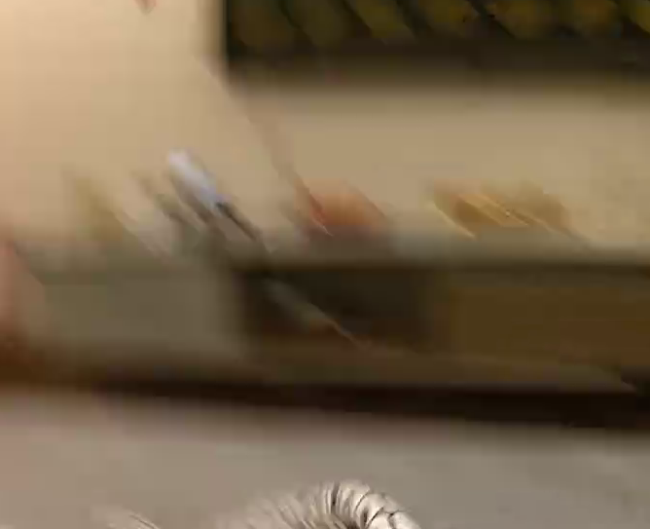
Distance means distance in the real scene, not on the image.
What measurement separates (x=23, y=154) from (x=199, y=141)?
0.62 m

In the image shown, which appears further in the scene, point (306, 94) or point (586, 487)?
point (306, 94)

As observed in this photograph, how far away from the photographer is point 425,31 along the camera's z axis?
1.67m

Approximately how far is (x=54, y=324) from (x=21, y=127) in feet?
2.25

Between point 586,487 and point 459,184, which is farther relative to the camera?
point 459,184

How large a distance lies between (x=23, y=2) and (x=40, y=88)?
0.946 ft

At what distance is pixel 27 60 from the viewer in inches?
81.37

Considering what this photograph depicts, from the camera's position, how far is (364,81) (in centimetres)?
182.7

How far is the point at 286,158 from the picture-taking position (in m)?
1.93

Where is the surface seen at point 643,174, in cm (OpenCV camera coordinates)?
(77.7, -24.2, 167.5)

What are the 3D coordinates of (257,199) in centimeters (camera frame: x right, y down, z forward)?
(-18.6, -18.0, 197.9)

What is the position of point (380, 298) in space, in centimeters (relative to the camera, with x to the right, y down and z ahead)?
(13.2, 8.0, 171.3)

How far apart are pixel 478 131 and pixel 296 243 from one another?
20.81 inches

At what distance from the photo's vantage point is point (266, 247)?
176.1 cm

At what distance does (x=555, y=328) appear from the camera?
58.48 inches

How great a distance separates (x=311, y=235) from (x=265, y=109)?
401mm

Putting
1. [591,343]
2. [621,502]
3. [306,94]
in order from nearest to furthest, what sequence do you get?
[621,502]
[591,343]
[306,94]

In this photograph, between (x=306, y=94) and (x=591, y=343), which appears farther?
(x=306, y=94)

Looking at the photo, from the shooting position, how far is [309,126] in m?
1.89

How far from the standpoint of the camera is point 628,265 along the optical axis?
1.41 metres

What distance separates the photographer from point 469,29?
5.376 feet

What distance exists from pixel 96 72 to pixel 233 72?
0.47m

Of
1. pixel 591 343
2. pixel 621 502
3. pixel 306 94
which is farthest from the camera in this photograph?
pixel 306 94
